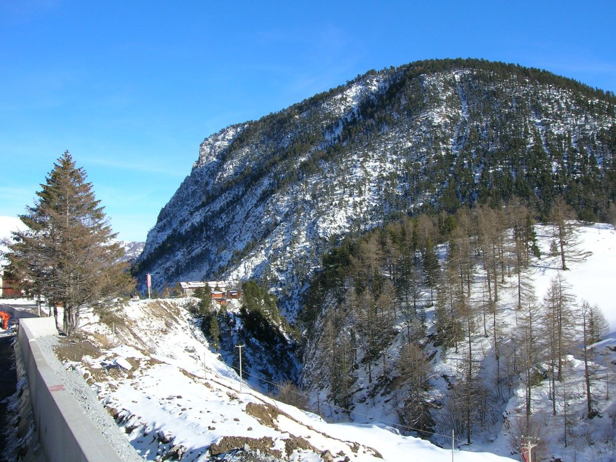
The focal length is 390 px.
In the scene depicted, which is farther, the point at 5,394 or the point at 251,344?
the point at 251,344

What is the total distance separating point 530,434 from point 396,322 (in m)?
25.5

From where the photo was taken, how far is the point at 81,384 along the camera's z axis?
1393 centimetres

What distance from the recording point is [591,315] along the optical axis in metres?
39.2

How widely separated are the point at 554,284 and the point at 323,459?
39.8m

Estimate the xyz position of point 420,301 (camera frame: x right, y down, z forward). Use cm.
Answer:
(1666, 1041, 5788)

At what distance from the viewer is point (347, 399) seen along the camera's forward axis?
47.8 meters

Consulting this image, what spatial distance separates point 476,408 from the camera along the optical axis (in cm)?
3688

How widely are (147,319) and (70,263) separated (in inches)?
1359

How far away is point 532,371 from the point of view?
3622 centimetres

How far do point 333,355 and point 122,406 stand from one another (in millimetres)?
40073

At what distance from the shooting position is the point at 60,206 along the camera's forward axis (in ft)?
85.5

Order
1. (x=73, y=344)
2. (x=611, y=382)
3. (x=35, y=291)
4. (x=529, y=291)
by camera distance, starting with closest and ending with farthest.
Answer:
(x=73, y=344), (x=35, y=291), (x=611, y=382), (x=529, y=291)

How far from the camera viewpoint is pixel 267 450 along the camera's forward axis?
10781mm

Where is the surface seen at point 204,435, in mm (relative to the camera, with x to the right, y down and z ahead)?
(-2966, 5872, 11203)

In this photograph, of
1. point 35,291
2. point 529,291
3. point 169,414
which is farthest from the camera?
point 529,291

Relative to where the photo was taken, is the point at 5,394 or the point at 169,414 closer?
the point at 169,414

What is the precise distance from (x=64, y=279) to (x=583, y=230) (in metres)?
81.8

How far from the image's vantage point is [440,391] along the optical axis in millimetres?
41438

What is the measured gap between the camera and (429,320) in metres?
51.9

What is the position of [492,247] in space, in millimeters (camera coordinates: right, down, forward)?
(25502, 2281, 53719)

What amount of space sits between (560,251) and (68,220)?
65070mm

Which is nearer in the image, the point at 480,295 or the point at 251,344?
the point at 480,295
